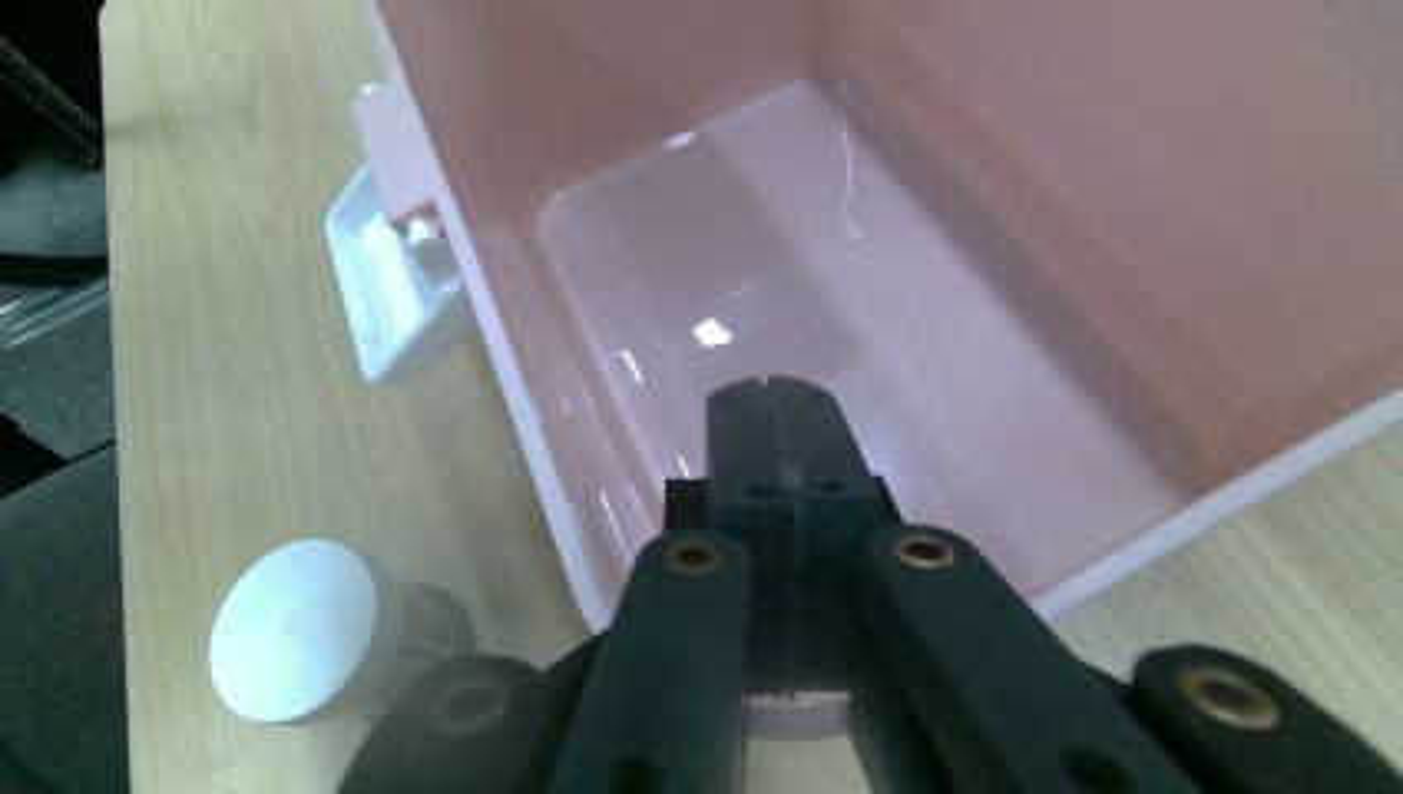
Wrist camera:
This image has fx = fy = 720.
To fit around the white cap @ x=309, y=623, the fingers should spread 4.2 cm.
